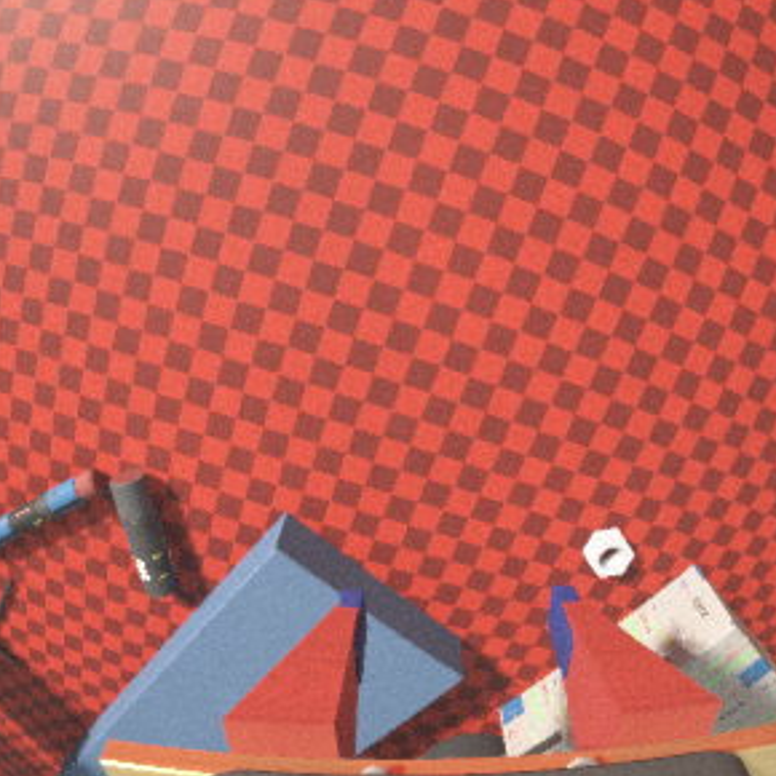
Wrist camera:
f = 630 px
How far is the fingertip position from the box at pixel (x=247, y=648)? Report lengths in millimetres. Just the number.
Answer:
108
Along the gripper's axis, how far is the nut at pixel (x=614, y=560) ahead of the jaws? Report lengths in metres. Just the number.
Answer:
0.076
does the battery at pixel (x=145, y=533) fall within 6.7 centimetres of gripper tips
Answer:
No
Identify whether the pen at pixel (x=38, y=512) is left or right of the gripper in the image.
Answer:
left
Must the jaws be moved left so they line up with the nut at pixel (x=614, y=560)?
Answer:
No
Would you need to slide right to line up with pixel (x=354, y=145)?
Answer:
No
